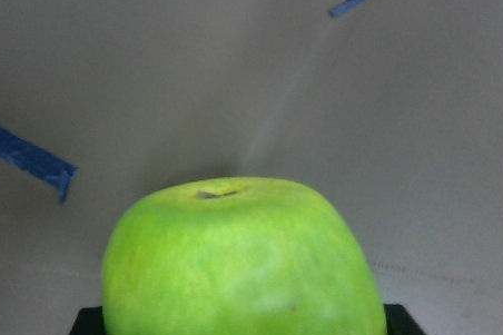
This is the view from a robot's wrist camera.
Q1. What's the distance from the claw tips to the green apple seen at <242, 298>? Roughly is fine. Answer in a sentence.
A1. The Euclidean distance from the gripper fingertips to the green apple seen at <242, 298> is 4 centimeters.

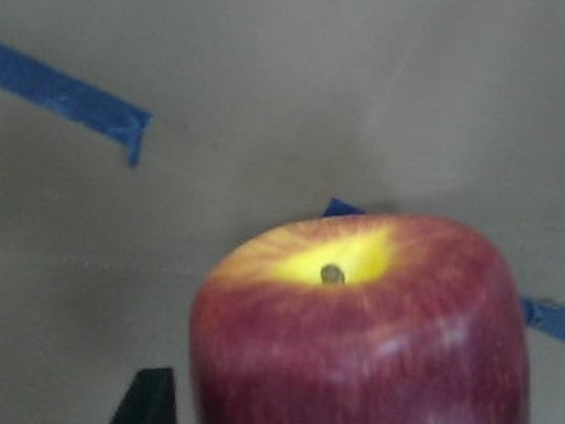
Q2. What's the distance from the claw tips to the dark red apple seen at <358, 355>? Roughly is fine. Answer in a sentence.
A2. The Euclidean distance from the gripper fingertips to the dark red apple seen at <358, 355> is 4 centimeters.

